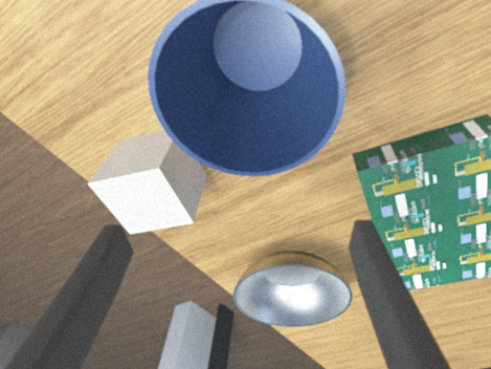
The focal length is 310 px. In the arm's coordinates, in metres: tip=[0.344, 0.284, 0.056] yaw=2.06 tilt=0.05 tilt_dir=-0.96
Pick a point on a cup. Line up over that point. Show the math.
Cup: at (246, 83)
Spot straight below the gripper: (262, 74)
Offset right in the picture ~ -0.011 m
Offset up in the picture ~ -0.006 m
Picture right, in the arm's axes = (cos(yaw), sin(yaw)) = (cos(2.06), sin(2.06)) = (-0.470, 0.883)
Picture up, in the arm's axes = (-sin(yaw), cos(yaw)) = (-0.883, -0.470)
Move = offset right * picture right + offset up * picture up = -0.011 * (-0.470, 0.883) + (-0.006) * (-0.883, -0.470) = (0.010, -0.007) m
Goal = tip + move = (0.344, 0.284) + (0.010, -0.007) = (0.354, 0.277) m
Length of the move = sqrt(0.010**2 + (-0.007)**2) = 0.012 m
Already lined up (within 0.02 m)? 0.012 < 0.02, so yes
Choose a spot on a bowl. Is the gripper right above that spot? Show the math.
Bowl: at (292, 290)
Spot straight below the gripper: (262, 74)
Offset right in the picture ~ 0.029 m
Offset up in the picture ~ -0.267 m
Picture right, in the arm's axes = (cos(yaw), sin(yaw)) = (cos(2.06), sin(2.06)) = (-0.470, 0.883)
Picture up, in the arm's axes = (-sin(yaw), cos(yaw)) = (-0.883, -0.470)
Move = offset right * picture right + offset up * picture up = 0.029 * (-0.470, 0.883) + (-0.267) * (-0.883, -0.470) = (0.222, 0.151) m
Goal = tip + move = (0.344, 0.284) + (0.222, 0.151) = (0.566, 0.435) m
Length of the move = sqrt(0.222**2 + 0.151**2) = 0.268 m
Lined up (within 0.02 m)? 0.268 >= 0.02, so no
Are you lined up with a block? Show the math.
Block: at (150, 182)
Spot straight below the gripper: (262, 74)
Offset right in the picture ~ -0.075 m
Offset up in the picture ~ -0.055 m
Picture right, in the arm's axes = (cos(yaw), sin(yaw)) = (cos(2.06), sin(2.06)) = (-0.470, 0.883)
Picture up, in the arm's axes = (-sin(yaw), cos(yaw)) = (-0.883, -0.470)
Move = offset right * picture right + offset up * picture up = -0.075 * (-0.470, 0.883) + (-0.055) * (-0.883, -0.470) = (0.084, -0.040) m
Goal = tip + move = (0.344, 0.284) + (0.084, -0.040) = (0.428, 0.244) m
Length of the move = sqrt(0.084**2 + (-0.040)**2) = 0.093 m
Lined up (within 0.02 m)? 0.093 >= 0.02, so no
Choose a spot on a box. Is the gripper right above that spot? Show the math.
Box: at (438, 200)
Spot straight below the gripper: (262, 74)
Offset right in the picture ~ 0.141 m
Offset up in the picture ~ -0.095 m
Picture right, in the arm's axes = (cos(yaw), sin(yaw)) = (cos(2.06), sin(2.06)) = (-0.470, 0.883)
Picture up, in the arm's axes = (-sin(yaw), cos(yaw)) = (-0.883, -0.470)
Move = offset right * picture right + offset up * picture up = 0.141 * (-0.470, 0.883) + (-0.095) * (-0.883, -0.470) = (0.018, 0.169) m
Goal = tip + move = (0.344, 0.284) + (0.018, 0.169) = (0.362, 0.453) m
Length of the move = sqrt(0.018**2 + 0.169**2) = 0.170 m
Lined up (within 0.02 m)? 0.170 >= 0.02, so no
